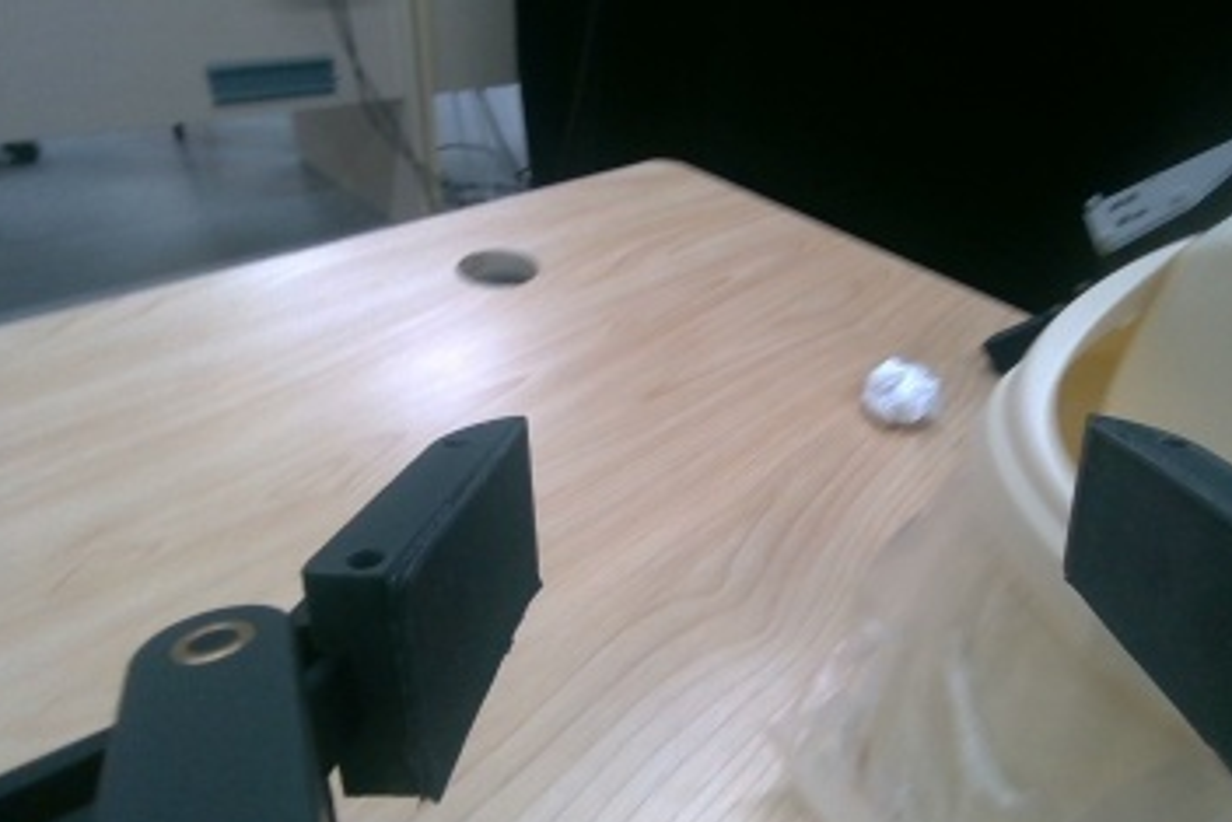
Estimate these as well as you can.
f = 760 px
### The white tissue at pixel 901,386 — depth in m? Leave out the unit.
0.404

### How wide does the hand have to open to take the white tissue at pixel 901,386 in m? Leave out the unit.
0.039

